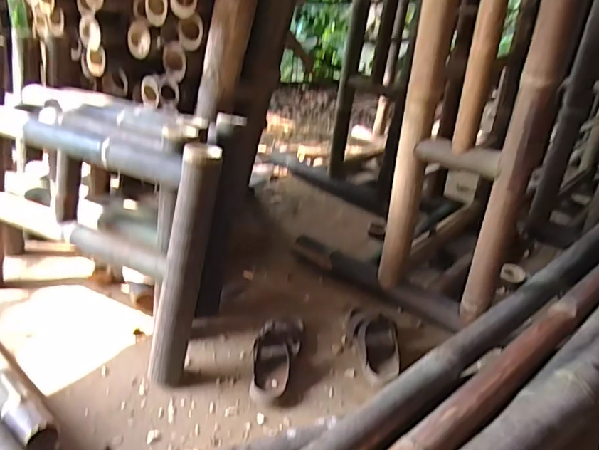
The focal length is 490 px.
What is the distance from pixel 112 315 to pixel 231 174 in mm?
471

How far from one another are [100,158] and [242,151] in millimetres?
439

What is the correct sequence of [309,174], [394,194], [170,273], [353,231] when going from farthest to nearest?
[309,174] > [353,231] > [394,194] > [170,273]

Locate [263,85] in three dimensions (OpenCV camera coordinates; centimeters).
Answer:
(-9.7, -37.6, 132.9)

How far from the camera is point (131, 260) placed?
1003mm

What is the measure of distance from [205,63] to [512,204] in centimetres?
77.4

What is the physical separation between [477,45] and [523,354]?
2.082 feet

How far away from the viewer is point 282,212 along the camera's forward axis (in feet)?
5.57

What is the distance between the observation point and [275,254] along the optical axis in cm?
150.3

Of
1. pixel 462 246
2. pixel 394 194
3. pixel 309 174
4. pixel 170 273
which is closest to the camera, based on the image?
pixel 170 273

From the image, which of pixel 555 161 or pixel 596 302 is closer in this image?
pixel 596 302

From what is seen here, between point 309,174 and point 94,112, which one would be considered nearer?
point 94,112

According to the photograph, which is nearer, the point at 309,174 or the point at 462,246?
the point at 462,246

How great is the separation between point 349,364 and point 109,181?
775 millimetres

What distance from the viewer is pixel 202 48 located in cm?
118.1

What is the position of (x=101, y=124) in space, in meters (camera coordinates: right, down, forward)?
(-0.453, -0.229, 1.130)

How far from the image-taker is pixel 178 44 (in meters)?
1.19

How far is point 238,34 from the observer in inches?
45.12

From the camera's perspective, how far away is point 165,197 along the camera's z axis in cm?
103.7

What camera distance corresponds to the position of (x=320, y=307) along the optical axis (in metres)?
1.31

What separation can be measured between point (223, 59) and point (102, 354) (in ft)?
2.49

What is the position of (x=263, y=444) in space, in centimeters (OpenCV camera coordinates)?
(-6.1, 37.0, 83.4)

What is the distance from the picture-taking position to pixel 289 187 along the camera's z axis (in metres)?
1.91
